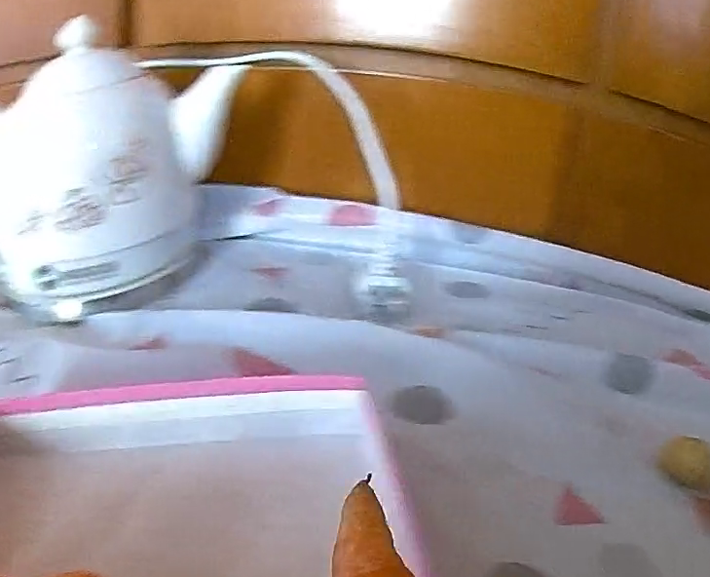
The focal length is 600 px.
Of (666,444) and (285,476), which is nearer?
(285,476)

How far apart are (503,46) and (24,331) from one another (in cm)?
38.5

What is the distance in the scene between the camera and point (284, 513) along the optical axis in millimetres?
220

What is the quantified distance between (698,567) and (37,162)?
419 mm

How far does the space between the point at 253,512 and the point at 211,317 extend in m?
0.14

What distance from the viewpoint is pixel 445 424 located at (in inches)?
11.10

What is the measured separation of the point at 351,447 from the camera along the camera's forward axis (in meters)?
0.26

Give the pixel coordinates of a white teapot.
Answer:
[83, 183]

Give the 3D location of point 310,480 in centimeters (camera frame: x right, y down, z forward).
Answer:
(-1.9, 7.9, 23.7)

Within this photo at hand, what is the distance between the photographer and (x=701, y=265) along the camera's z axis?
45.3 centimetres

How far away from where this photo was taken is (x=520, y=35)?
1.375 ft

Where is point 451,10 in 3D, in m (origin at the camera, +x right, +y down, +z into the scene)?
(0.068, -0.219, 0.422)

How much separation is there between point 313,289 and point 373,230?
8.4 centimetres

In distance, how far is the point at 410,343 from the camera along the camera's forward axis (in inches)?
12.53

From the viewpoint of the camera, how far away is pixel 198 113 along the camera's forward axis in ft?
1.24

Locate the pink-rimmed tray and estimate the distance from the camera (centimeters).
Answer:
(151,403), 24.9 centimeters

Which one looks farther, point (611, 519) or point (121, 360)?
point (121, 360)

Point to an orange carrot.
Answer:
(375,573)

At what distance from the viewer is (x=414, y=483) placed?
0.793ft

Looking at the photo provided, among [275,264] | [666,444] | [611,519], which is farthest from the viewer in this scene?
[275,264]
